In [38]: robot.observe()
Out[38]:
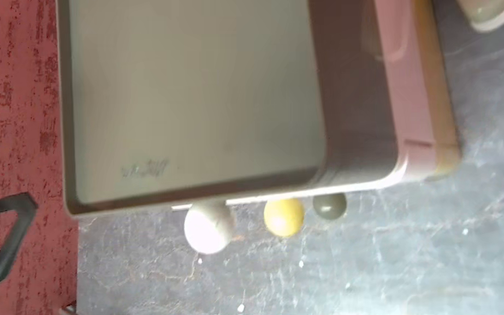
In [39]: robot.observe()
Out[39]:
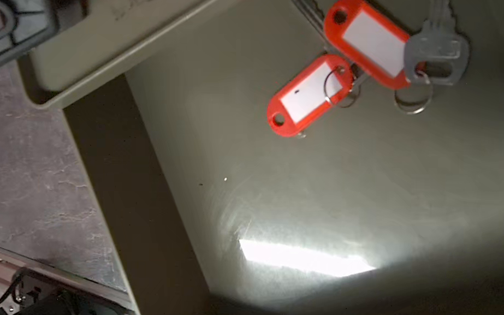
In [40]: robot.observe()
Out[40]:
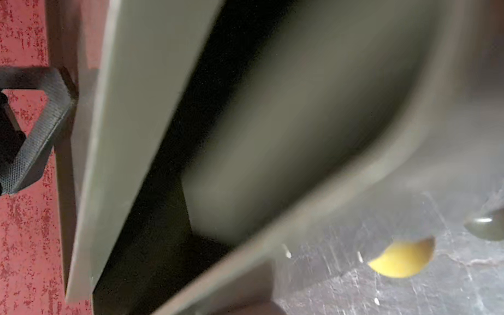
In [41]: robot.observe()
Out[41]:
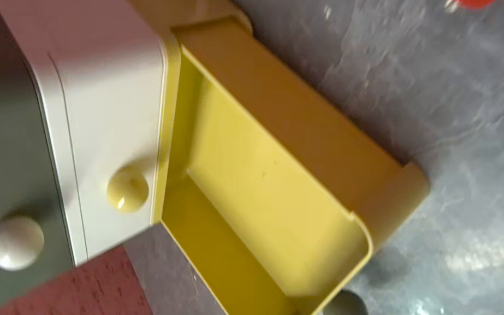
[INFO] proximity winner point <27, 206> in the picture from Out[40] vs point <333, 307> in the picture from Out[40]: point <333, 307> in the picture from Out[40]
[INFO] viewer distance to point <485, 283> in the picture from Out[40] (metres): 0.222
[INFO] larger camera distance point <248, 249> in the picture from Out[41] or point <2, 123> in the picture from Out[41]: point <248, 249> in the picture from Out[41]
